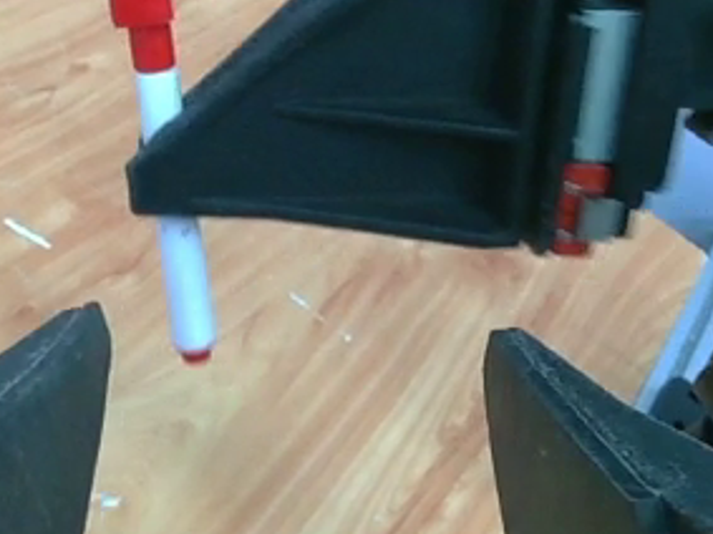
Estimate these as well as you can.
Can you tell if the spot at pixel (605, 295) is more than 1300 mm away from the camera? no
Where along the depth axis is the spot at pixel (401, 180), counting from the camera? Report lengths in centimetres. roughly 20.0 cm
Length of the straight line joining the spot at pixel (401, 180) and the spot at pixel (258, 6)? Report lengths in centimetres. roughly 51.8 cm
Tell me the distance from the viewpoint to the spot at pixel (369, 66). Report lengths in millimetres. roughly 189 mm
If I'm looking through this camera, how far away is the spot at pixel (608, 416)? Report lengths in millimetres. roughly 105 mm
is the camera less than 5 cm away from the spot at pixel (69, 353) no
